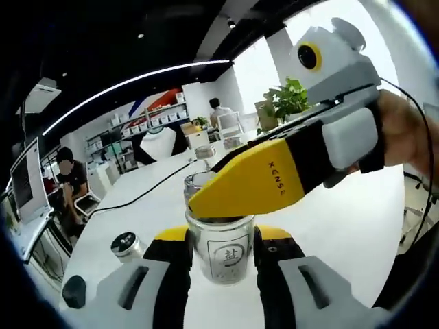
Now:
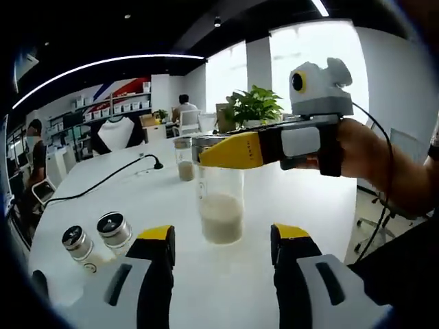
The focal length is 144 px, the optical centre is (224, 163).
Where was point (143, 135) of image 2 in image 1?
[186, 142]
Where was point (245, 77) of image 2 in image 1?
[275, 72]
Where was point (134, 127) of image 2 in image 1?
[176, 135]
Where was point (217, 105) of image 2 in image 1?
[255, 104]
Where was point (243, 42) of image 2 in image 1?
[263, 37]
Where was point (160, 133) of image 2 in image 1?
[202, 139]
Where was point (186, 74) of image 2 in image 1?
[217, 79]
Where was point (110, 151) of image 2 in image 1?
[155, 160]
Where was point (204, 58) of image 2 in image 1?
[230, 61]
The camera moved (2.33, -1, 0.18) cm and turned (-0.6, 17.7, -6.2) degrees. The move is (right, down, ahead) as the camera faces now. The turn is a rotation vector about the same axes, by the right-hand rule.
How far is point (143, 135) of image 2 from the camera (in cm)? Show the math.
Match in image 1: (186, 142)
Lens distortion: too large to triangulate
Estimated depth ≈ 103.8 cm
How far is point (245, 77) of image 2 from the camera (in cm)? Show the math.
Match in image 1: (275, 72)
Lens distortion: too large to triangulate
Estimated depth ≈ 283.0 cm
